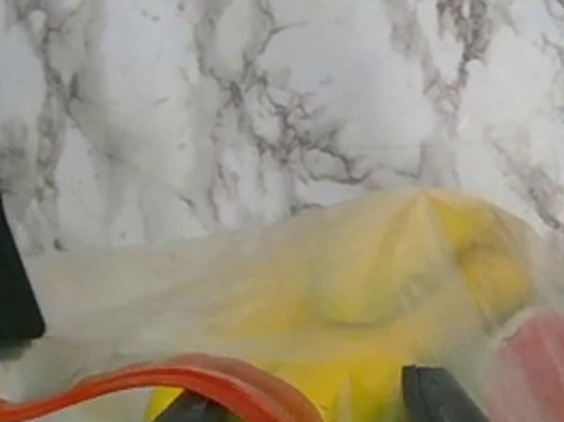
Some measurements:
**Tell me the distance from the viewpoint to the spot at <84, 320>. (in cm)**
43.6 centimetres

**How far apart, point to point, are the spot at <84, 320> and the spot at <444, 131> (cm)?**
18.6 centimetres

**Depth of the spot at <363, 26> from the viewer (cm)?**
45.1 centimetres

**What's the straight distance from the spot at <363, 26> over to the spot at <475, 58> (cm)?**
5.9 centimetres

**What's the depth to the spot at <475, 58> (cm)?**
42.5 centimetres

